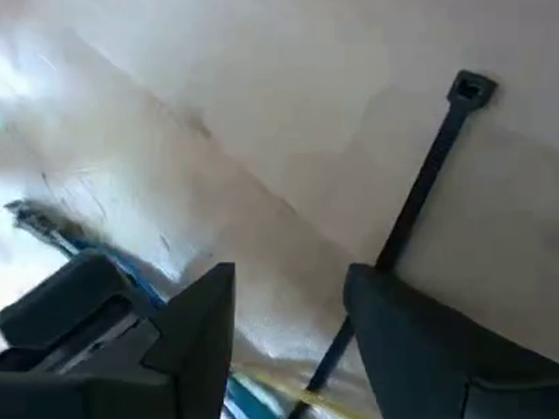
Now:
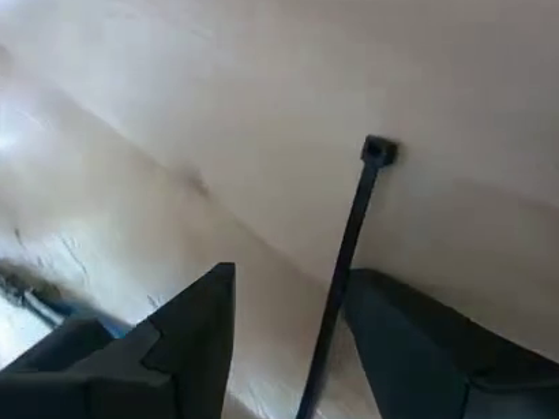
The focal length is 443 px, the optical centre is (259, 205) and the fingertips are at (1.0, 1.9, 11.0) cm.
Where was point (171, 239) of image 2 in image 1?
[181, 183]
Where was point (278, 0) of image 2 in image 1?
out of view
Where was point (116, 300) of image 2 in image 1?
[132, 239]
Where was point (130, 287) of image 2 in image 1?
[144, 227]
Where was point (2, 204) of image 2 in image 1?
[30, 148]
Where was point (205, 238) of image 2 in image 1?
[213, 183]
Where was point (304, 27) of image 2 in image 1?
out of view
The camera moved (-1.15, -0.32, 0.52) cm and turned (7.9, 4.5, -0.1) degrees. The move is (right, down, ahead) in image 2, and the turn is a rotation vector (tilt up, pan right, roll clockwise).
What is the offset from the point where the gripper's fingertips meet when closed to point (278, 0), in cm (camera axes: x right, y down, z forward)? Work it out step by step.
Same point in image 1: out of view, so can't triangulate
Depth ~ 10.0 cm
Right of the camera = (x - centre x) * depth / focal length = (278 - 259) * 10.0 / 443 = 0.4 cm
Down from the camera = (y - centre y) * depth / focal length = (0 - 205) * 10.0 / 443 = -4.6 cm
Offset = (right, down, depth) - fingertips = (0.4, -4.6, 10.0) - (1.0, 1.9, 11.0) = (-0.6, -6.5, -1.0) cm
Would the fingertips close on that exact spot? no
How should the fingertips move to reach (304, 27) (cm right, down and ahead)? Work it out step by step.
Same point in image 1: out of view, so can't triangulate
Depth ~ 9.7 cm
Right of the camera = (x - centre x) * depth / focal length = (304 - 259) * 9.7 / 443 = 1.0 cm
Down from the camera = (y - centre y) * depth / focal length = (27 - 205) * 9.7 / 443 = -3.9 cm
Offset = (right, down, depth) - fingertips = (1.0, -3.9, 9.7) - (1.0, 1.9, 11.0) = (0.0, -5.8, -1.3) cm
Would the fingertips close on that exact spot? no
